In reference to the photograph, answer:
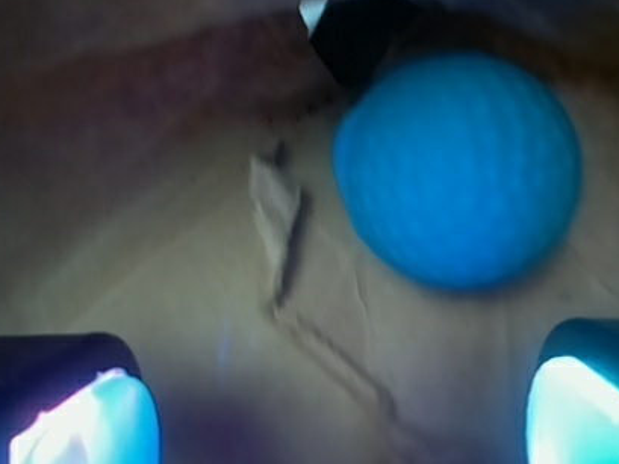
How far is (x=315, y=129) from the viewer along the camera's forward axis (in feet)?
0.377

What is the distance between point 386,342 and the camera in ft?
0.327

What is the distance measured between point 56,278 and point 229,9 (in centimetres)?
7.4

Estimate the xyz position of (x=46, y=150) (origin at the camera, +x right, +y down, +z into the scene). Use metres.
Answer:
(-0.057, -0.017, 0.106)

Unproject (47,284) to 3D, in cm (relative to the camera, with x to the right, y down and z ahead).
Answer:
(-5.8, 1.2, 11.1)

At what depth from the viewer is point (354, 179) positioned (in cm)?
8.5

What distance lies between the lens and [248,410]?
0.099 metres

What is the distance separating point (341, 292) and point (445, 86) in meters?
0.046

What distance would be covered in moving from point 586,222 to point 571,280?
1.3 cm

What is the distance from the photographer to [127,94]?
10.8 cm

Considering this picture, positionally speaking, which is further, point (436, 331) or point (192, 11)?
point (436, 331)

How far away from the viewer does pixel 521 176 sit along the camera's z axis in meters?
0.074

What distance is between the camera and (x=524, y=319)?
99 millimetres

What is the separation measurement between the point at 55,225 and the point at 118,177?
0.058 ft

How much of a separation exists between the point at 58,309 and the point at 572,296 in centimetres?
10.9

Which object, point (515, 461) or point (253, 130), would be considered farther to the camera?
point (253, 130)

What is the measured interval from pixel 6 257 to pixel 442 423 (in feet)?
0.321

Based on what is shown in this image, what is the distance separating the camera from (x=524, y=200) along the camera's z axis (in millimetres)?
75

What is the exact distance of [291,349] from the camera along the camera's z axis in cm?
10.1

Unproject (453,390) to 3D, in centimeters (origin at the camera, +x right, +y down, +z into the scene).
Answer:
(2.7, 3.0, 9.6)
